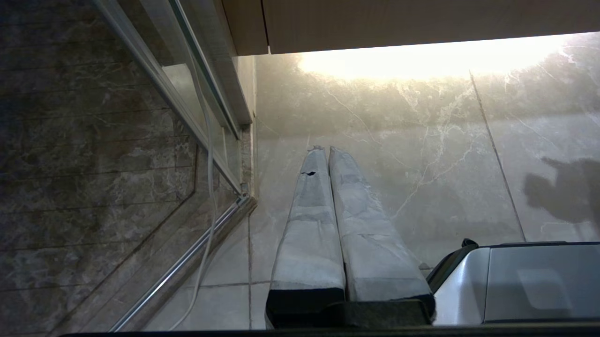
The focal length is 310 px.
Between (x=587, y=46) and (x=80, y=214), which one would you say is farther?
(x=587, y=46)

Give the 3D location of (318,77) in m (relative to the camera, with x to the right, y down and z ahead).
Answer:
(0.060, -0.258, 0.797)

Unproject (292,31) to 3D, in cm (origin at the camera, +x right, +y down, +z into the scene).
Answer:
(-0.5, -24.8, 51.6)

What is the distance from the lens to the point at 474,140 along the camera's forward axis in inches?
28.10

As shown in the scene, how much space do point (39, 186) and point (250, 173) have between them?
469 millimetres

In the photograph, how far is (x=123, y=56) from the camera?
72.7cm

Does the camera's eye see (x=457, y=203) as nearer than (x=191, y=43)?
No

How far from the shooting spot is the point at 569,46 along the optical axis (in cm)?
79.8

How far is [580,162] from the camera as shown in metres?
0.683

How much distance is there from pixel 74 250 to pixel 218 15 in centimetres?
54.2

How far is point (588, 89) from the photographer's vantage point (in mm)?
753

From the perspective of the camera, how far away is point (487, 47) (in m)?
0.807

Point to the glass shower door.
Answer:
(196, 94)

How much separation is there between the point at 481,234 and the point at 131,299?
0.716 meters

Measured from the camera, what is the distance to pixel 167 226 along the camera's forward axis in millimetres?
629

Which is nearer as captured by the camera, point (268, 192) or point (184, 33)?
point (184, 33)

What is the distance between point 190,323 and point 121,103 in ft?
1.791

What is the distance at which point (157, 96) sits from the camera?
753 mm
